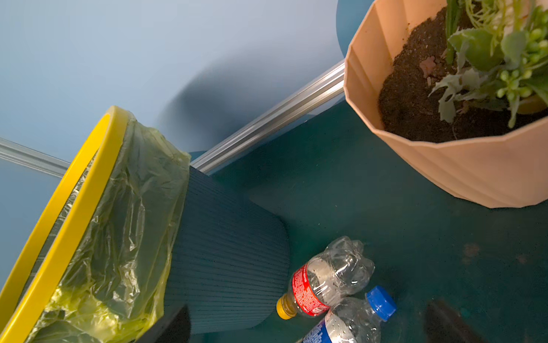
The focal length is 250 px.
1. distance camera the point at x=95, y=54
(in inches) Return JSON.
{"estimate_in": 17.9}
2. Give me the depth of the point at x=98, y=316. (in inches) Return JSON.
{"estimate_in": 9.1}
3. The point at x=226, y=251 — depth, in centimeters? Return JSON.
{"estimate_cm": 33.1}
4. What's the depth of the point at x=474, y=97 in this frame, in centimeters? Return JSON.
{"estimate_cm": 16.9}
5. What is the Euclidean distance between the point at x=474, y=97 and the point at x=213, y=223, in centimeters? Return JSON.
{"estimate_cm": 29.5}
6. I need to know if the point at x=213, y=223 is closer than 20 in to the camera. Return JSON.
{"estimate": true}
